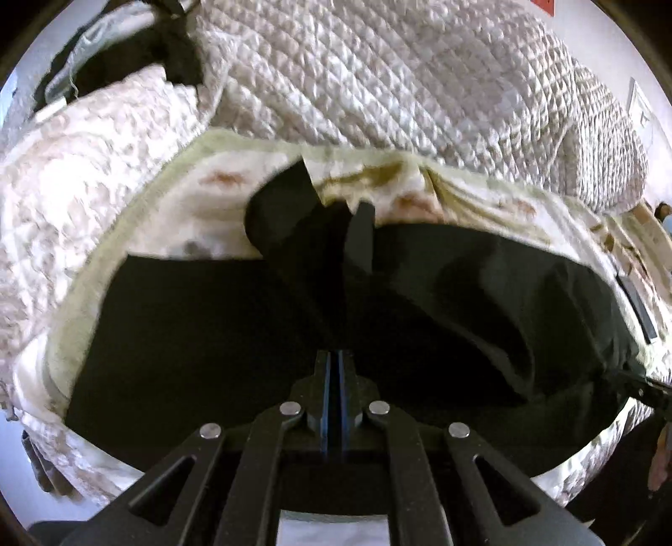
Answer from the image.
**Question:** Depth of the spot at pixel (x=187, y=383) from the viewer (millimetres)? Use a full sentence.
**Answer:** The spot at pixel (x=187, y=383) lies at roughly 123 millimeters from the camera.

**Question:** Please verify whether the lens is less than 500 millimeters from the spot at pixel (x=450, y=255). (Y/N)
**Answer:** Y

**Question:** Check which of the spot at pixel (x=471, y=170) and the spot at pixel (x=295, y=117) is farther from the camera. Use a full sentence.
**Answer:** Comparing the spot at pixel (x=295, y=117) and the spot at pixel (x=471, y=170), the more distant object is the spot at pixel (x=471, y=170).

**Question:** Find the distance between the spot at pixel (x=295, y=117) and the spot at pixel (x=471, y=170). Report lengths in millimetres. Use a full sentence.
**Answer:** The 3D distance between the spot at pixel (x=295, y=117) and the spot at pixel (x=471, y=170) comes to 383 millimeters.

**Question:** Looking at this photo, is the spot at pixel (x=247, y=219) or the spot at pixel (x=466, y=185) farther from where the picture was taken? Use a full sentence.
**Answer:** As for the spot at pixel (x=247, y=219) and the spot at pixel (x=466, y=185), the farther away is the spot at pixel (x=466, y=185).

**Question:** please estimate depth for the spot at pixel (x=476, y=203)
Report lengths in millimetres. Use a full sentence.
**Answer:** The spot at pixel (x=476, y=203) sits 341 millimeters from the camera.

